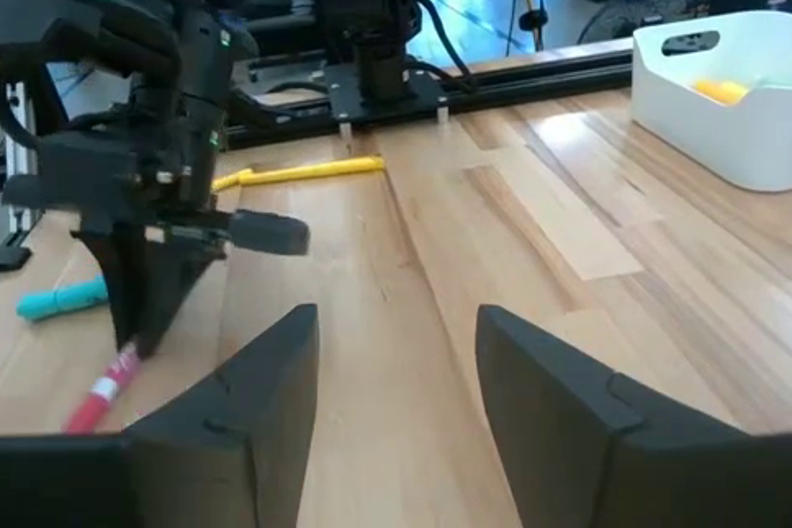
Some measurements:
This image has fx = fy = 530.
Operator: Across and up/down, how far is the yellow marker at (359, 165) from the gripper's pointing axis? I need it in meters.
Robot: left by 0.005 m, down by 0.056 m
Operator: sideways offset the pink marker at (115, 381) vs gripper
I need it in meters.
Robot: left by 0.147 m
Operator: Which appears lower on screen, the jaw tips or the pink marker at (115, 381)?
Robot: the pink marker at (115, 381)
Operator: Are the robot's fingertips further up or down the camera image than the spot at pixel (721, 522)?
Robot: up
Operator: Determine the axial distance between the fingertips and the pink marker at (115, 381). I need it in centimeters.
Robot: 15.9 cm
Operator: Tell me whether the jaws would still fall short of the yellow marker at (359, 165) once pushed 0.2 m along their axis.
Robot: yes
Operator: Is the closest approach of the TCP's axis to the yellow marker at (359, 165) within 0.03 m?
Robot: no
